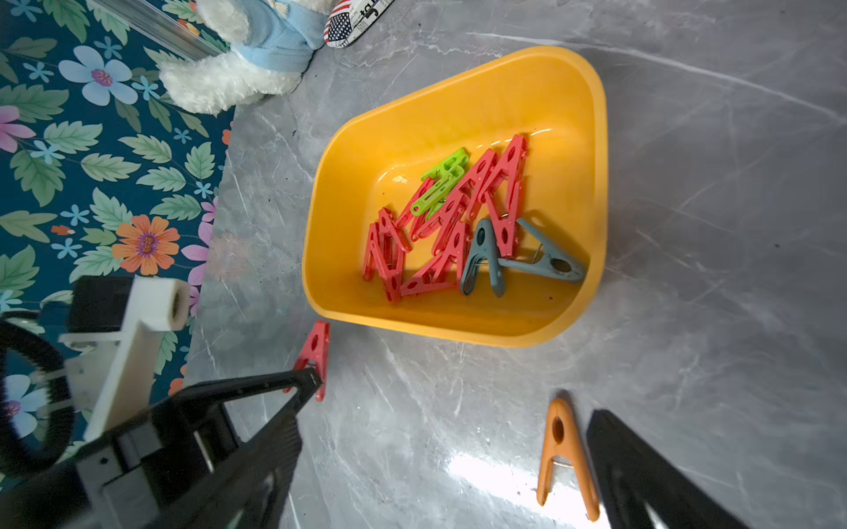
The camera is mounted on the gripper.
Starting from the current fingertip position, how should the arm move in the gripper frame to reach the orange clothespin at (563, 443)?
(A) left: 7.6 centimeters; up: 8.4 centimeters; forward: 5.0 centimeters (B) right: 7.6 centimeters; up: 8.4 centimeters; forward: 5.0 centimeters (C) right: 7.6 centimeters; down: 8.4 centimeters; forward: 5.0 centimeters (D) left: 7.6 centimeters; down: 8.4 centimeters; forward: 5.0 centimeters

(C) right: 7.6 centimeters; down: 8.4 centimeters; forward: 5.0 centimeters

How far must you still advance to be level with the grey-blue clothespin at (557, 265)?
(A) 5.6 centimeters (B) 12.0 centimeters

(B) 12.0 centimeters

